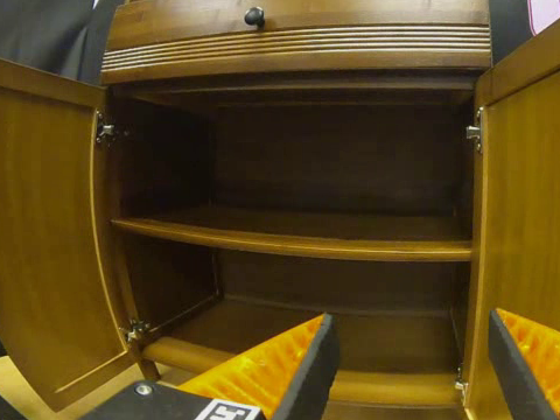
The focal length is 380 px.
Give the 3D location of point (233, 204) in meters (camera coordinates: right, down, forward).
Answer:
(-0.112, -0.011, 0.903)

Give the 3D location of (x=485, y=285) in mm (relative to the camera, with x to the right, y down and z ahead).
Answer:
(220, 106, 367)

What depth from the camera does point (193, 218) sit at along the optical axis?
0.66 metres

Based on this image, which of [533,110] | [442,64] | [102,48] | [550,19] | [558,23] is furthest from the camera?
[102,48]

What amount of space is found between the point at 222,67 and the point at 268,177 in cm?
44.0

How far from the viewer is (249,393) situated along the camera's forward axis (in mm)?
106

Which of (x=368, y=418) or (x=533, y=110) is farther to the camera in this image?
(x=368, y=418)

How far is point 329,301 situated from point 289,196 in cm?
29.9

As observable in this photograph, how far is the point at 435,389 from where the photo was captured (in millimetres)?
509

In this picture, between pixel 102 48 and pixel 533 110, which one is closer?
pixel 533 110

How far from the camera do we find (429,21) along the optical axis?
35.2 centimetres

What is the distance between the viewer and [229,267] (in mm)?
947

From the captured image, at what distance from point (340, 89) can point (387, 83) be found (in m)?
0.07

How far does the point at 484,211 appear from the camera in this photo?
368 millimetres

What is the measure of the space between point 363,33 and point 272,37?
0.381ft

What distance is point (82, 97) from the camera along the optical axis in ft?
1.73

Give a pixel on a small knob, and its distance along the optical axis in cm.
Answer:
(253, 16), 40.6 cm

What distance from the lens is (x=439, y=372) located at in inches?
21.80
